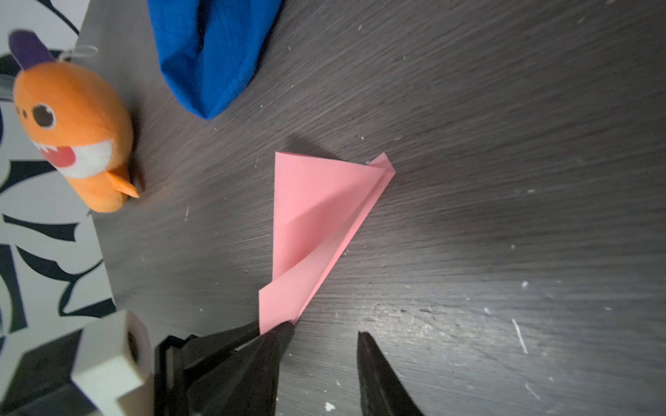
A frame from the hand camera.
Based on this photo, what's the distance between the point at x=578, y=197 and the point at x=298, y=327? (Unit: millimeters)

The segment joining the point at x=578, y=197 and the point at x=298, y=327 has a length of 189 mm.

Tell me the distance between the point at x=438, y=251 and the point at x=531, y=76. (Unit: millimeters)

Between the point at x=438, y=251 and the point at x=531, y=76, the distance is 83 mm.

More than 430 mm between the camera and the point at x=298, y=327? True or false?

False.

